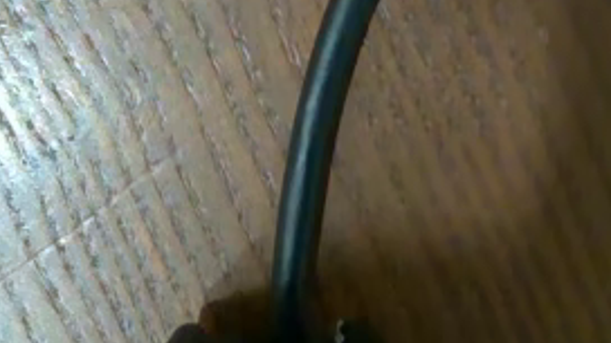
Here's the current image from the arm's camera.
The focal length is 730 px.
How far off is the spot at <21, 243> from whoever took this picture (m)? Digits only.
0.095

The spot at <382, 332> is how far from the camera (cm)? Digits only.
9.9

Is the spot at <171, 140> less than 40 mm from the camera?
no

